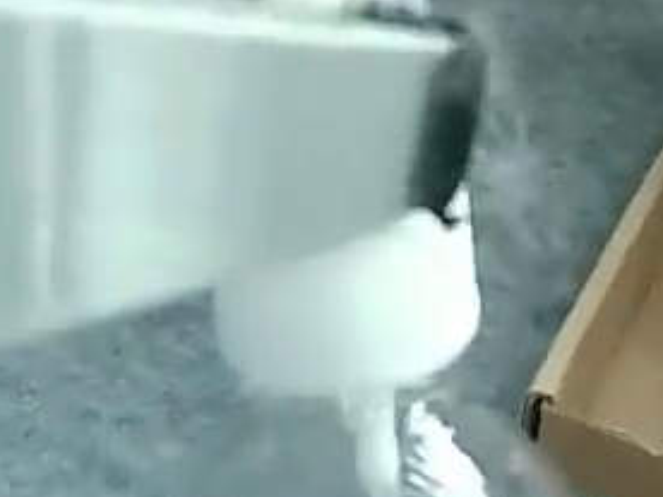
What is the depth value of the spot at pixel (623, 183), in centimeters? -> Approximately 36.7 cm
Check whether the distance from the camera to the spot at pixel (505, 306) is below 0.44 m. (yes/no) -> Yes
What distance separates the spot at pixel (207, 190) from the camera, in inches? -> Approximately 2.8 in
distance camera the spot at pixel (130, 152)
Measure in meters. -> Approximately 0.066 m
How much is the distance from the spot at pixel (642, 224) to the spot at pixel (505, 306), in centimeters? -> Approximately 5.2 cm
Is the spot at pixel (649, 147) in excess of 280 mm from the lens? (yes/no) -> Yes
